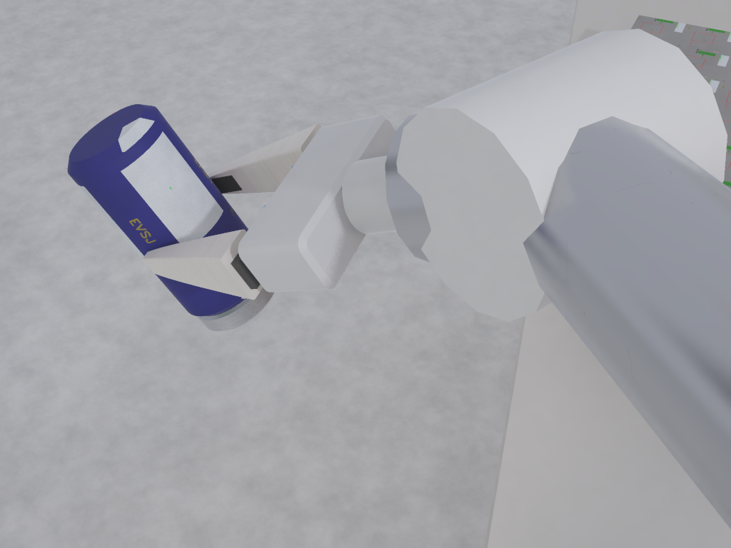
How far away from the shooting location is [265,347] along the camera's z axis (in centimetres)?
187.9

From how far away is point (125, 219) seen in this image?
1.737 ft

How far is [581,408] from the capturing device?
60.1cm

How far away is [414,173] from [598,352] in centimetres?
13.1

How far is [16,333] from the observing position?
1.926 metres

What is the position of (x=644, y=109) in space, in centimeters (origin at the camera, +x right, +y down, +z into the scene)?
(11.6, -6.8, 36.3)

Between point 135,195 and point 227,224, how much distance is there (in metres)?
0.064

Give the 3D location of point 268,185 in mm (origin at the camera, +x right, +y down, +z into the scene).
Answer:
(-61, -56, 557)

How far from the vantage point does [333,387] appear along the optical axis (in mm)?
1793

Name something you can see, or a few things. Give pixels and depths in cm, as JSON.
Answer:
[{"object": "jar", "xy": [159, 201], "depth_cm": 52.4}]

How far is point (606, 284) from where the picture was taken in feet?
0.968

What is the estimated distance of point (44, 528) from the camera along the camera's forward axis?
5.143 feet

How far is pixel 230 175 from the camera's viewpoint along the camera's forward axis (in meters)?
0.566

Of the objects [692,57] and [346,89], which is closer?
[692,57]

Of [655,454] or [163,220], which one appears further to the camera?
[655,454]

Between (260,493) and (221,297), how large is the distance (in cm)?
111.9

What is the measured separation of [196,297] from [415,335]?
135.0 centimetres

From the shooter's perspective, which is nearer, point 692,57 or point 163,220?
point 163,220
